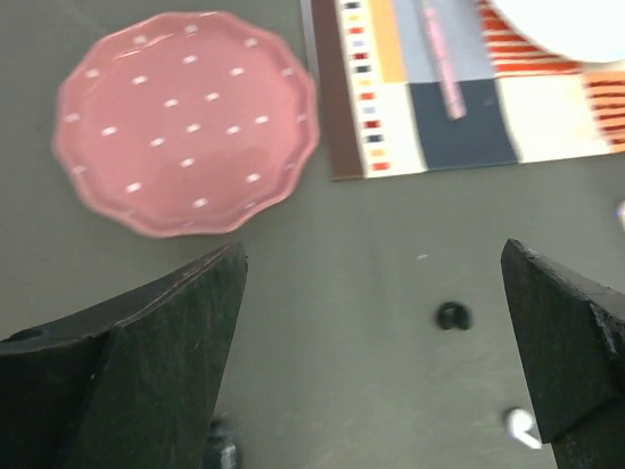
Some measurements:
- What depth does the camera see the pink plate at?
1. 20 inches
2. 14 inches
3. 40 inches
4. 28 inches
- 2
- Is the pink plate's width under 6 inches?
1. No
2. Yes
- 1
